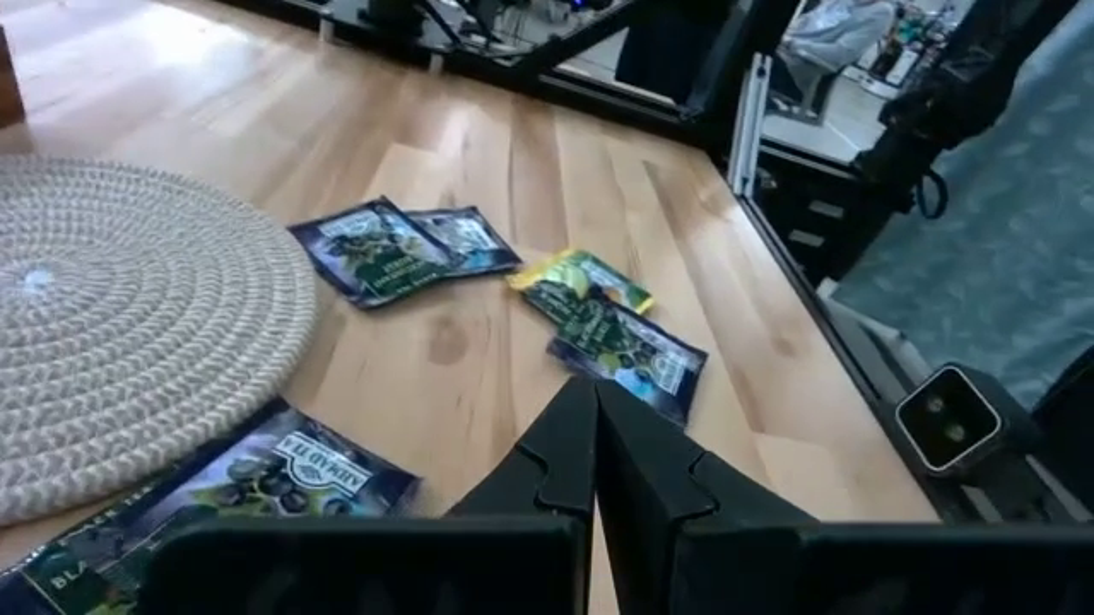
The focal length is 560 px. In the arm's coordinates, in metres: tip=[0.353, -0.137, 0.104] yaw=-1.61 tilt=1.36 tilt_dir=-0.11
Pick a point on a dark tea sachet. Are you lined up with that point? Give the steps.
Dark tea sachet: at (382, 258)
Going straight down, the gripper lands: below the image
Error right in the image ≈ -0.074 m
Error up in the image ≈ 0.170 m
Image right, in the arm's axes = (cos(yaw), sin(yaw)) = (cos(-1.61), sin(-1.61)) = (-0.039, -0.999)
Image up, in the arm's axes = (-sin(yaw), cos(yaw)) = (0.999, -0.039)
Move = error right × image right + error up × image up = -0.074 × (-0.039, -0.999) + 0.170 × (0.999, -0.039) = (0.173, 0.067) m
Goal = tip + move = (0.353, -0.137) + (0.173, 0.067) = (0.526, -0.070) m
Length of the move = √(0.173² + 0.067²) = 0.186 m
Lined up (within 0.02 m)? 0.186 ≥ 0.02, so no
